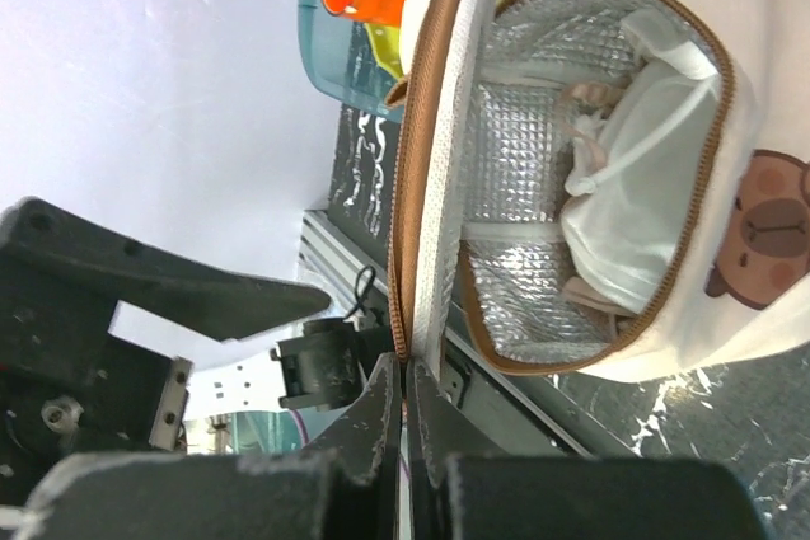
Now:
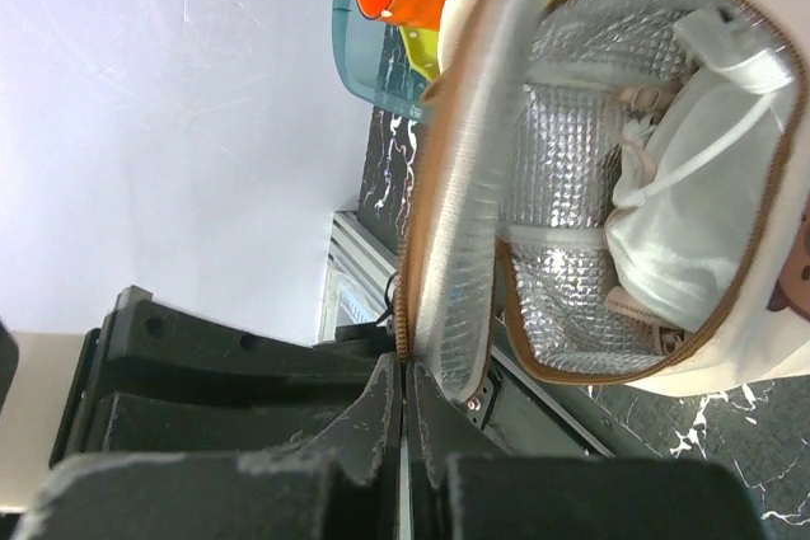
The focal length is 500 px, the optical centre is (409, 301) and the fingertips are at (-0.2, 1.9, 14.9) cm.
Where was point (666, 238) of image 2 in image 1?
[619, 225]
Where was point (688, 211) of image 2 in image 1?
[638, 198]
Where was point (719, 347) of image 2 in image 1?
[660, 332]
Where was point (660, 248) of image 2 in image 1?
[613, 235]
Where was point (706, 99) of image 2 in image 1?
[651, 91]
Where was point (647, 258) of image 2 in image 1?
[601, 246]
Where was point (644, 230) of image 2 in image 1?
[597, 218]
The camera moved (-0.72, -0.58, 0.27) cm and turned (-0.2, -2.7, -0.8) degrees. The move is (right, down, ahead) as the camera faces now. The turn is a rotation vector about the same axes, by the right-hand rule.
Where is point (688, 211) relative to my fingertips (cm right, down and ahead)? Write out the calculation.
In image 1: (638, 198)
Lens distortion: small
Corrected for the turn = (638, 198) rotated by (0.2, 2.7, 0.8) degrees = (669, 197)
Disparity in x = 669 - 688 = -19 px
Pixels from centre = 669 - 409 = 260 px
Depth = (focal length × move right - pixels from centre × move ahead) / disparity = (500 × (-0.72) - 260 × 0.27) / (-19) = (-360 - 70.2) / (-19) = -430.2 / (-19) = 22.6 cm
Right of the camera ≈ 12.8 cm
Down from the camera ≈ -4.1 cm
Offset = (right, down, depth) - fingertips = (12.8, -4.1, 22.6) - (-0.2, 1.9, 14.9) = (13.0, -6.0, 7.7) cm
Is that point where the fingertips would close? no
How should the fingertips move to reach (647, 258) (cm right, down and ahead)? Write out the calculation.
In image 1: (601, 246)
Lens distortion: small
Corrected for the turn = (601, 246) rotated by (0.2, 2.7, 0.8) degrees = (629, 246)
Disparity in x = 629 - 647 = -18 px
Pixels from centre = 629 - 409 = 220 px
Depth = (focal length × move right - pixels from centre × move ahead) / disparity = (500 × (-0.72) - 220 × 0.27) / (-18) = (-360 - 59.4) / (-18) = -419.4 / (-18) = 23.3 cm
Right of the camera = (x - centre x) × depth / focal length = (647 - 409) × 23.3 / 500 = 11.1 cm
Down from the camera = (y - centre y) × depth / focal length = (258 - 301) × 23.3 / 500 = -2.0 cm
Offset = (right, down, depth) - fingertips = (11.1, -2.0, 23.3) - (-0.2, 1.9, 14.9) = (11.3, -3.9, 8.4) cm
Is that point where the fingertips would close? no
